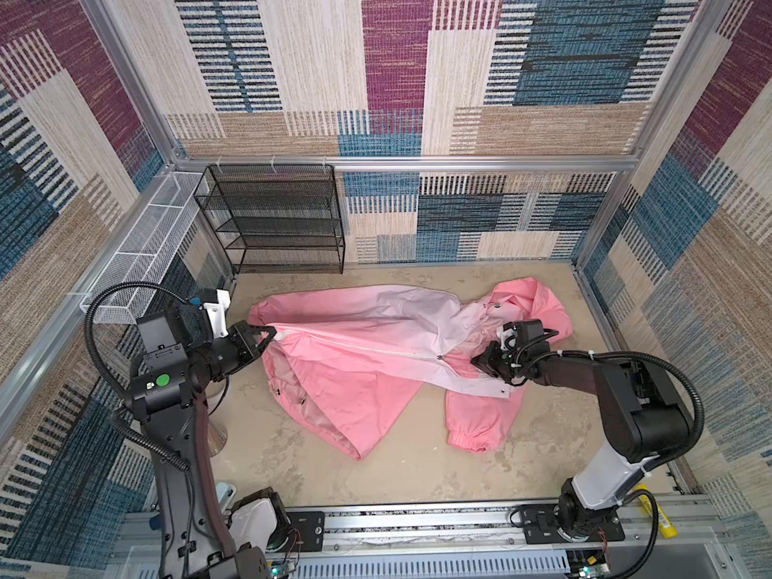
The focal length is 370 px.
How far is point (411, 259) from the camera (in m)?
1.26
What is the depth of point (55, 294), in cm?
62.4
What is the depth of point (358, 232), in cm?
116.4
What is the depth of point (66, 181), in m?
0.65
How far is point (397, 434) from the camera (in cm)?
87.9
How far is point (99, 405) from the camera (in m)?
0.71
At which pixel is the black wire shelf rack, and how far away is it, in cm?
(269, 219), 111.9 cm
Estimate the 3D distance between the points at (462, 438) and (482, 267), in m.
0.59
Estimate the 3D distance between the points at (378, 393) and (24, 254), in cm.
71.8
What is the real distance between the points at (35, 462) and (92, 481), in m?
0.14
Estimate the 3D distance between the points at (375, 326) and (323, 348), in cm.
15.7
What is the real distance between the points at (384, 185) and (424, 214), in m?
0.16
